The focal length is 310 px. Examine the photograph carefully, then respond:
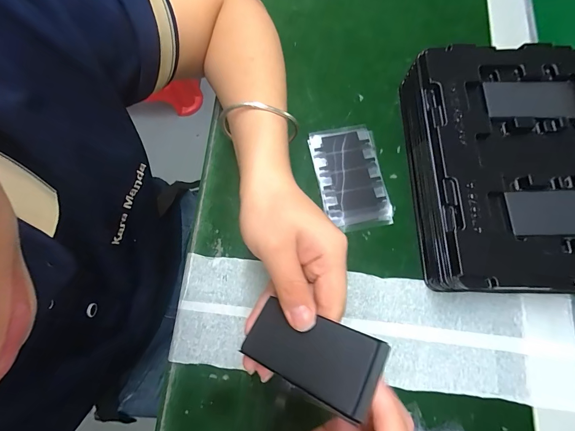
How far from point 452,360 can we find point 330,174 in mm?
195

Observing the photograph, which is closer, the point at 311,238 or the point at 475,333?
the point at 311,238

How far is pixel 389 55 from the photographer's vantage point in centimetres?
35.6

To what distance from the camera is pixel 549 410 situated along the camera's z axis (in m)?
0.26

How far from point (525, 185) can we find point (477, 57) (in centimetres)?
12.2

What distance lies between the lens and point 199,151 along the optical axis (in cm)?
117.7

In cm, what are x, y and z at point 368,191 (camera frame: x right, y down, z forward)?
(7.9, -2.4, 30.7)

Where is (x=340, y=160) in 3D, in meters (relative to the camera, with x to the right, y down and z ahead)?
(0.053, -0.055, 0.313)

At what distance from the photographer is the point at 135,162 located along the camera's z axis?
0.26m

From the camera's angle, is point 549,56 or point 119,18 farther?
point 549,56

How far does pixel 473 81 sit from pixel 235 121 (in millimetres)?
214

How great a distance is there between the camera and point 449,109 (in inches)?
10.63

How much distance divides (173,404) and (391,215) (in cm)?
25.3

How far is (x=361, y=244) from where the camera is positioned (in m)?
0.29

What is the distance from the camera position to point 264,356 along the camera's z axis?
178 millimetres

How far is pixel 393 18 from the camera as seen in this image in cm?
37.3

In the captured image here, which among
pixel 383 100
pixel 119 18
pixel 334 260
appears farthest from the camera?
pixel 383 100

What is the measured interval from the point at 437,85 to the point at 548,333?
233mm

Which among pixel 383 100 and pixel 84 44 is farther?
pixel 383 100

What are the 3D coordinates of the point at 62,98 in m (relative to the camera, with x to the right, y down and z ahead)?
(-0.145, -0.075, 0.191)

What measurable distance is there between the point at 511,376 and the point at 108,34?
40.2cm

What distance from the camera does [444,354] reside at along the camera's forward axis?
0.27 m

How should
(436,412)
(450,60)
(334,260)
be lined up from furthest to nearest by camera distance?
1. (450,60)
2. (436,412)
3. (334,260)
